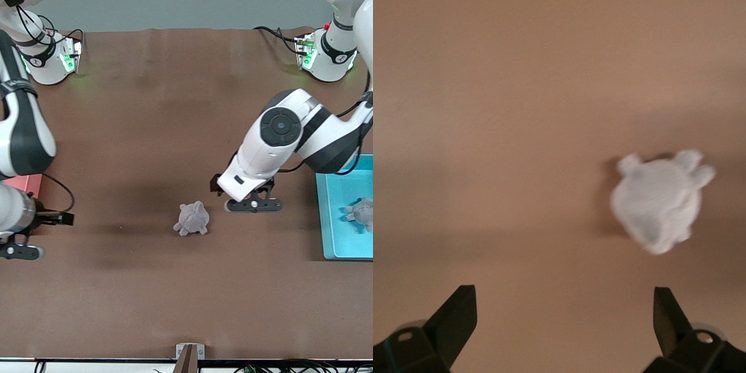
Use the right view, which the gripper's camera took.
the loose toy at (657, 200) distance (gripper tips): 16.5 cm
